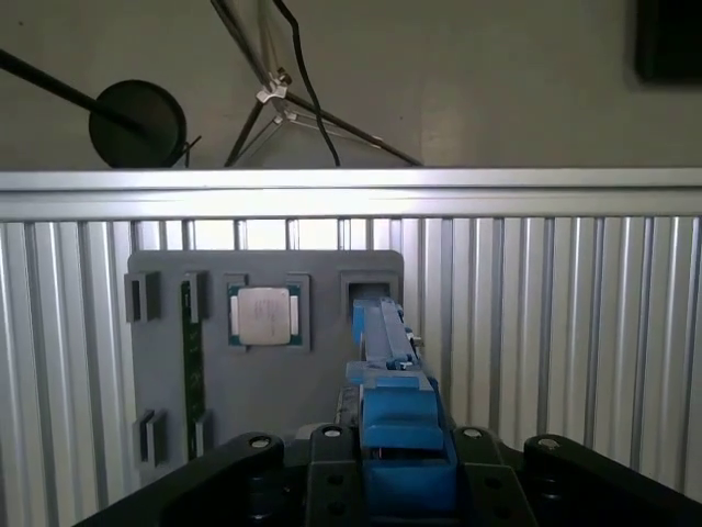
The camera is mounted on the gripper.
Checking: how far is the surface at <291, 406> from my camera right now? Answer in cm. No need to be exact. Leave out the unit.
33
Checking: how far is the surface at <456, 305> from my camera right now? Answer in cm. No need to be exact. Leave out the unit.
34
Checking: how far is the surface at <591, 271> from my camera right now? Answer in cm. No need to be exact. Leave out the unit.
34
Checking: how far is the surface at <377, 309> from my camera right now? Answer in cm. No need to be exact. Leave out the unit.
21
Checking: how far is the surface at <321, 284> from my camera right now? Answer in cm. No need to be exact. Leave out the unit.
32
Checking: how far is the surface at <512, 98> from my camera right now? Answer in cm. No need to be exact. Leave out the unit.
113
